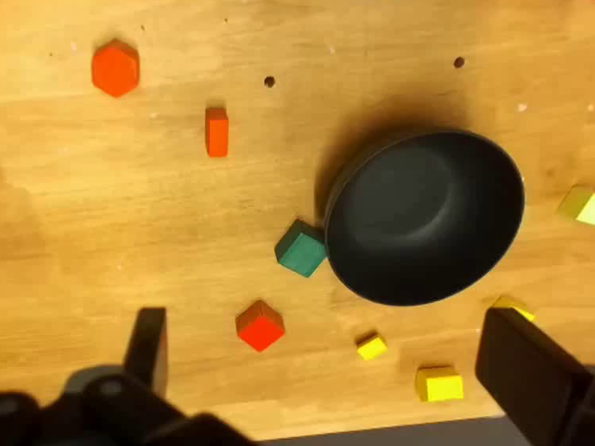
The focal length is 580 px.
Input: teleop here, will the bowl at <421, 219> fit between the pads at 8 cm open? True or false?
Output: false
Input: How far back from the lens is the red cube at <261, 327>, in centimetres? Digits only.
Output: 60
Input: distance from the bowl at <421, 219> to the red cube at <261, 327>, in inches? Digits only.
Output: 7
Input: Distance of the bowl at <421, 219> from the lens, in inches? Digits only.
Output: 22
